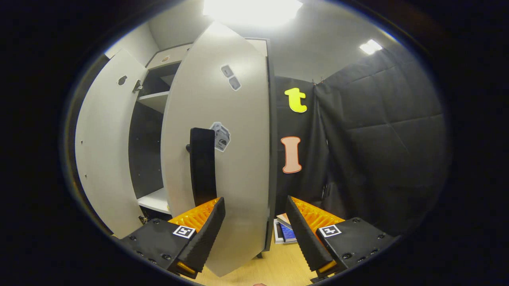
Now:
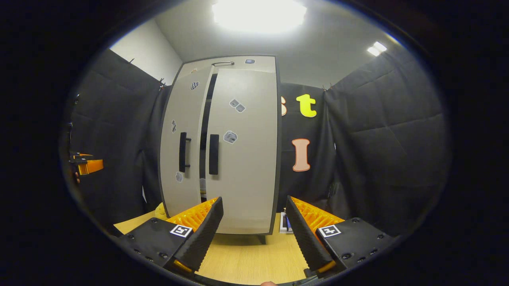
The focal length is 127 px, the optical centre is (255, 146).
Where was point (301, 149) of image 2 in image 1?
[291, 148]
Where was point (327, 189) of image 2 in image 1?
[321, 190]
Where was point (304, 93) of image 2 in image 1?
[293, 86]
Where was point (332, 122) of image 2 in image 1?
[324, 118]
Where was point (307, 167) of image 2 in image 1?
[299, 167]
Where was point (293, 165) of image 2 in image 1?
[283, 166]
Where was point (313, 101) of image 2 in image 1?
[303, 96]
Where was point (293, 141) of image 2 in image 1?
[282, 139]
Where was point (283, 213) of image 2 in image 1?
[276, 220]
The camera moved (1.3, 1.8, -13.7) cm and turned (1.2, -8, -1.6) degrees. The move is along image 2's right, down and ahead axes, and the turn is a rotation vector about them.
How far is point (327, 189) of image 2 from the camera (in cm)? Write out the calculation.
In image 1: (321, 190)
Lens distortion: too large to triangulate
Depth by eye ≈ 99.9 cm
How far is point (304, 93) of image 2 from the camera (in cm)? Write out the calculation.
In image 1: (293, 86)
Lens distortion: too large to triangulate
Depth by eye ≈ 112.5 cm
